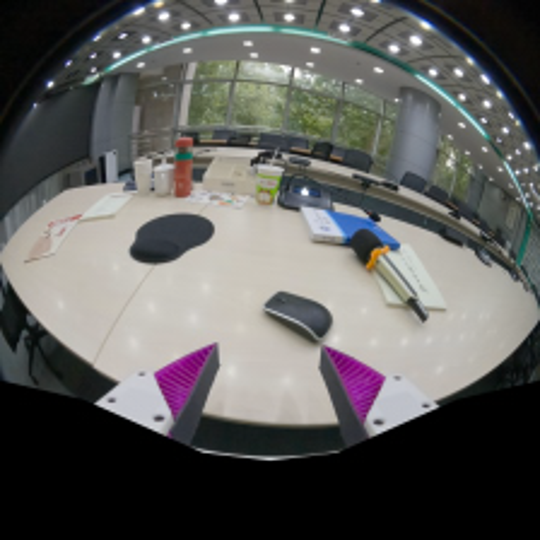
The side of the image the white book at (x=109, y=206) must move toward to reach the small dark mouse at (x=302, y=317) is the right.
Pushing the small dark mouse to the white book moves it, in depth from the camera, farther
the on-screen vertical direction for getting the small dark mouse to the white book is up
